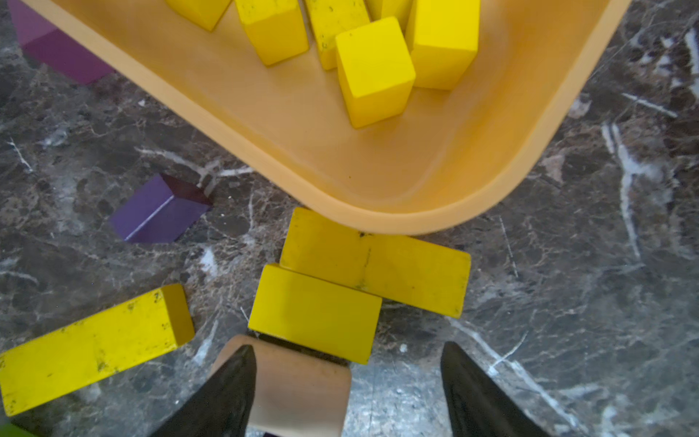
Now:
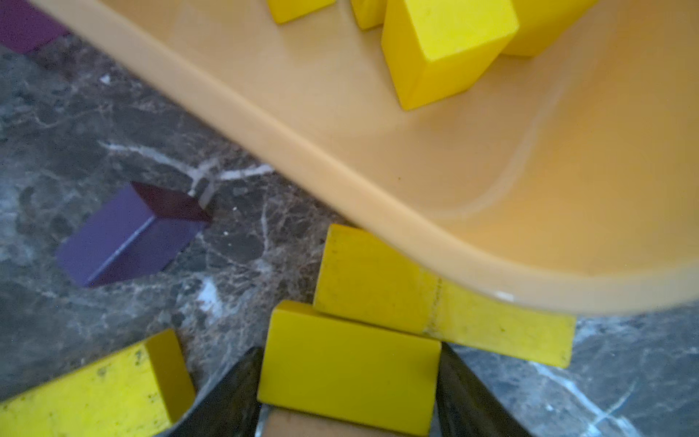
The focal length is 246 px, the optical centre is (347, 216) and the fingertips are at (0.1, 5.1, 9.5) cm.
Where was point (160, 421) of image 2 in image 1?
[169, 343]
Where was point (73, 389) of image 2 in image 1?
[110, 318]
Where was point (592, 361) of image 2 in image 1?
[493, 318]
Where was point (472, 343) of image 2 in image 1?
[391, 296]
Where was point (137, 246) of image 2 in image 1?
[161, 216]
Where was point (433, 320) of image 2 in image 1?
[363, 278]
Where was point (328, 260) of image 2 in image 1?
[291, 231]
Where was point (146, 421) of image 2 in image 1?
[159, 342]
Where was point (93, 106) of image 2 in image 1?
[132, 121]
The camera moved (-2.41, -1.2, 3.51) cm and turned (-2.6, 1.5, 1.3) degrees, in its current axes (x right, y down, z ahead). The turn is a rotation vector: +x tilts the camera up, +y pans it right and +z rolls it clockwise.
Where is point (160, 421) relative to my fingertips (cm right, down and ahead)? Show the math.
Same point in image 1: (169, 343)
Lens distortion: small
Without the rotation = (169, 343) rotated by (2.6, -1.5, -1.3) degrees = (166, 335)
Parallax in y = 335 - 421 = -86 px
Pixels from centre = 335 - 216 = 119 px
Depth = (focal length × move down - pixels from centre × move ahead) / parallax = (246 × (-1.2) - 119 × 3.51) / (-86) = (-295.2 - 417.69) / (-86) = -712.89 / (-86) = 8.3 cm
Right of the camera ≈ -6.4 cm
Down from the camera ≈ 6.5 cm
Offset = (right, down, depth) - fingertips = (-6.4, 6.5, 8.3) - (0.1, 5.1, 9.5) = (-6.5, 1.4, -1.2) cm
Is that point where the fingertips would close? no
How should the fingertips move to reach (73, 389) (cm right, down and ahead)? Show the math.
Same point in image 1: (110, 318)
Lens distortion: small
Without the rotation = (110, 318) rotated by (2.6, -1.5, -1.3) degrees = (104, 313)
Parallax in y = 313 - 389 = -76 px
Pixels from centre = 313 - 216 = 97 px
Depth = (focal length × move down - pixels from centre × move ahead) / parallax = (246 × (-1.2) - 97 × 3.51) / (-76) = (-295.2 - 340.47) / (-76) = -635.67 / (-76) = 8.4 cm
Right of the camera ≈ -9.4 cm
Down from the camera ≈ 5.5 cm
Offset = (right, down, depth) - fingertips = (-9.4, 5.5, 8.4) - (0.1, 5.1, 9.5) = (-9.5, 0.4, -1.1) cm
Is that point where the fingertips would close? no
